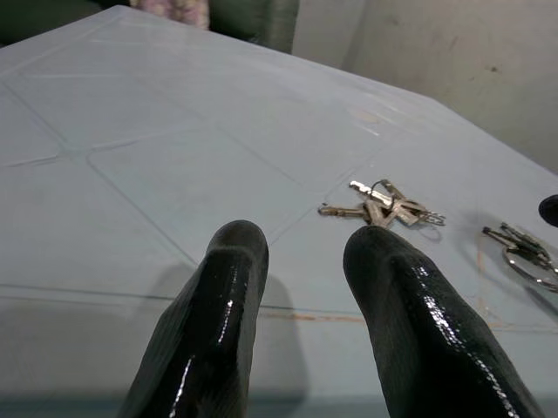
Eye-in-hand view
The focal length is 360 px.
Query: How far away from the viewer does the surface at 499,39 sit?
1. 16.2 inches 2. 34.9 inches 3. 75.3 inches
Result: 2.
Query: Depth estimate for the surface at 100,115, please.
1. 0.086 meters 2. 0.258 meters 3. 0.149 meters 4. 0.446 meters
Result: 2.
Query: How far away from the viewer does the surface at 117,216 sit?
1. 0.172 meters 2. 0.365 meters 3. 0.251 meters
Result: 1.
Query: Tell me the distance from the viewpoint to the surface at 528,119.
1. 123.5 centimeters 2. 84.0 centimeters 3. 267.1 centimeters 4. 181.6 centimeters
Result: 2.
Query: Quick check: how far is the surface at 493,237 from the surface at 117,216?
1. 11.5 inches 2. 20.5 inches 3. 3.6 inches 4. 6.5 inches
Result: 1.
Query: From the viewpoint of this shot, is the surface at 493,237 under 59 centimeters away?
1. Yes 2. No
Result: 1.
